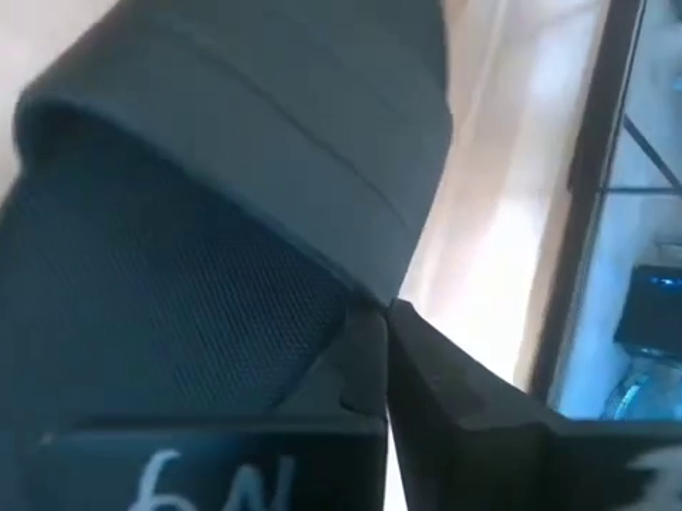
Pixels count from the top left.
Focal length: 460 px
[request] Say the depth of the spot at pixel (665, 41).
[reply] About 2.52 m
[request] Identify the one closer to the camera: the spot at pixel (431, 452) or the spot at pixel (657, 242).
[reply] The spot at pixel (431, 452)
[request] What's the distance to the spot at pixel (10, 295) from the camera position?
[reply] About 0.13 m
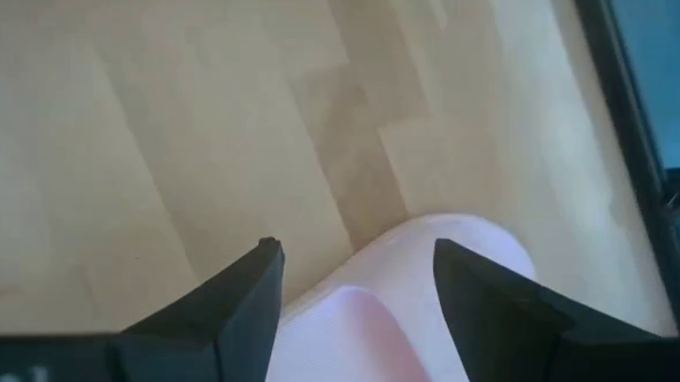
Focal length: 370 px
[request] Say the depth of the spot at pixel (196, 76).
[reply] About 0.21 m
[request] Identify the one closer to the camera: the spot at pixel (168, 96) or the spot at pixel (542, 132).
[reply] The spot at pixel (168, 96)
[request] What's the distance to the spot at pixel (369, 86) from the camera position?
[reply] About 0.25 m
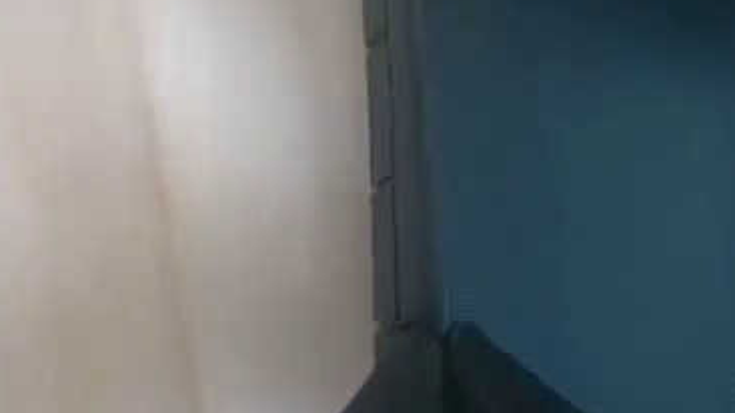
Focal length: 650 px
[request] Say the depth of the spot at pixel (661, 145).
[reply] About 0.16 m
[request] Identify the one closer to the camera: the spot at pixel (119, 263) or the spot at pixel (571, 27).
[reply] The spot at pixel (119, 263)
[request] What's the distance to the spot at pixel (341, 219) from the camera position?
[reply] About 0.14 m
